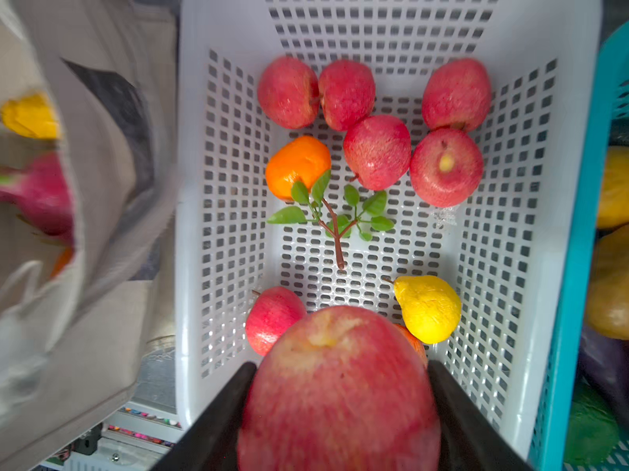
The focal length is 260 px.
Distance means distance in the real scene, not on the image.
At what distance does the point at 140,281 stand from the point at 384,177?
217 mm

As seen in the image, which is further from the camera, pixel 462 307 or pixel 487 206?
pixel 462 307

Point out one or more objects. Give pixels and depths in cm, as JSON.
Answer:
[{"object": "red apple", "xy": [337, 408], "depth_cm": 6.5}]

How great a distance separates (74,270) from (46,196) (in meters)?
0.179

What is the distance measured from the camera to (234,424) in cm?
7.0

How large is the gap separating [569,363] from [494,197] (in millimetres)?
118

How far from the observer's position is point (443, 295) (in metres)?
0.225

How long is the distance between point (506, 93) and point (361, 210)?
0.153 m

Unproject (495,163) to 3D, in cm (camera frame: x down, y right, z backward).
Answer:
(-5.6, 15.1, -20.5)

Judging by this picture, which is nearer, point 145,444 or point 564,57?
point 564,57

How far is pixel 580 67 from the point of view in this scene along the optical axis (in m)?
0.139

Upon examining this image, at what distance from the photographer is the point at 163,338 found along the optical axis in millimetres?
343

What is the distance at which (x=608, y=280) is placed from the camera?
0.171 metres

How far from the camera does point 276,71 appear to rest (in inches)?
8.74

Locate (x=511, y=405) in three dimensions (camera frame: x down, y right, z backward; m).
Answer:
(0.113, 0.140, -0.178)

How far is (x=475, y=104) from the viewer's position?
193mm

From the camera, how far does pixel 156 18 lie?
0.306 metres

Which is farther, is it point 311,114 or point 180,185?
point 311,114
